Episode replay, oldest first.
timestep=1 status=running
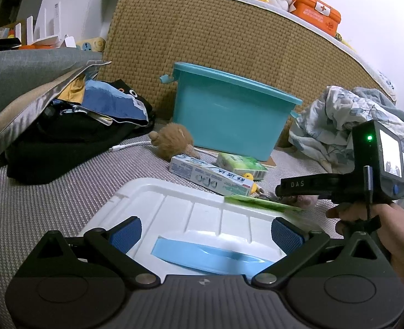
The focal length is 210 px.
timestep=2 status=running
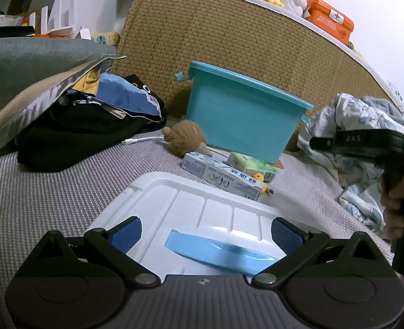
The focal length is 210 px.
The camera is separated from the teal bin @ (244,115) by 381 mm.
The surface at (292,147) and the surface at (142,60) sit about 517 mm from each other.
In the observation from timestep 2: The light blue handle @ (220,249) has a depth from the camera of 172 mm.
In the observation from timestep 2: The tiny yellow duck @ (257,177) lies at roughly 299 mm from the camera.
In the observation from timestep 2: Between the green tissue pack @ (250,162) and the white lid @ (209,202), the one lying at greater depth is the green tissue pack.
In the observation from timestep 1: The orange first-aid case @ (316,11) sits 492 mm from the camera.
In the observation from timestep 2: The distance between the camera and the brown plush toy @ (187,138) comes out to 324 mm.
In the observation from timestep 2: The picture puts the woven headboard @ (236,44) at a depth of 519 mm.
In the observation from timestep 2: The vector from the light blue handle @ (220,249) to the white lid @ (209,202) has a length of 68 mm.
